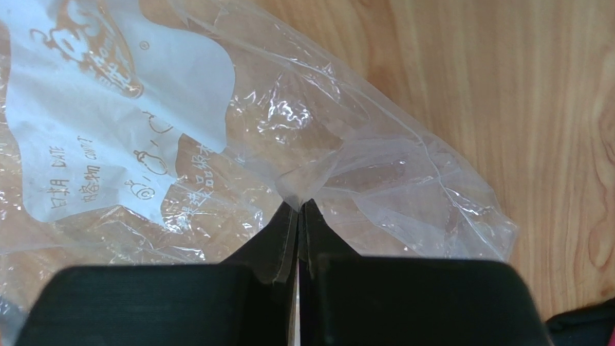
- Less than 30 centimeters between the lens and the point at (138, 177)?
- yes
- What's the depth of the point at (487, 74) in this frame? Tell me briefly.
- Maybe 14.0 centimeters.
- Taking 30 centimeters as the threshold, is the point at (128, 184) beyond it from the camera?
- no
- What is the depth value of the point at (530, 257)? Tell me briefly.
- It's roughly 20.7 centimeters from the lens.
